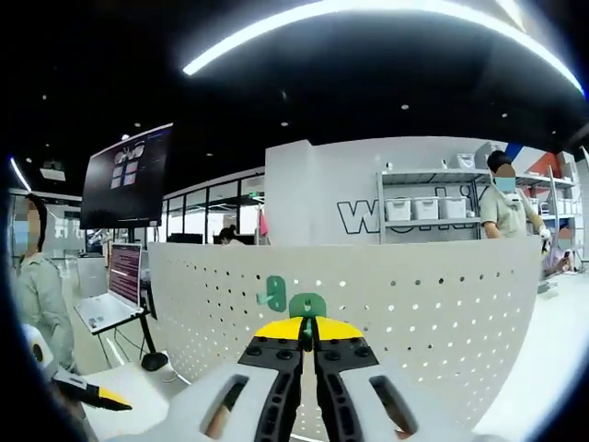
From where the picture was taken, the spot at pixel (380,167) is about 2.063 m away.
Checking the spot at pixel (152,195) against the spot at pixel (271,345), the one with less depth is the spot at pixel (271,345).
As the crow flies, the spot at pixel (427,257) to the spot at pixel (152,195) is 0.677 m.
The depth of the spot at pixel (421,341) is 0.155 m.
